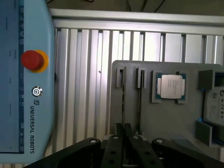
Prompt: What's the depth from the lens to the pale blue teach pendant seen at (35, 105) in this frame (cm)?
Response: 22.5 centimetres.

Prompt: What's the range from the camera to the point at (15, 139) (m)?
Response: 0.231 metres.

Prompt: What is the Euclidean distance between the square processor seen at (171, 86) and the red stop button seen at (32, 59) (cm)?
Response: 23.1 centimetres.

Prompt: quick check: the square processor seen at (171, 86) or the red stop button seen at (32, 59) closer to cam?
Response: The red stop button.

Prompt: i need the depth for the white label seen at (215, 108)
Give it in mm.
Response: 223 millimetres.

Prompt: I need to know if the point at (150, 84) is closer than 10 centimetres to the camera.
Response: No.

